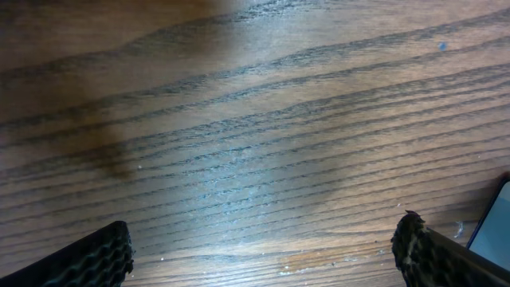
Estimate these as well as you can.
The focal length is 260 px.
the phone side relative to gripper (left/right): Right.
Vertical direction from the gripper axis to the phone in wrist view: Down.
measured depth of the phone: 17.0 cm.
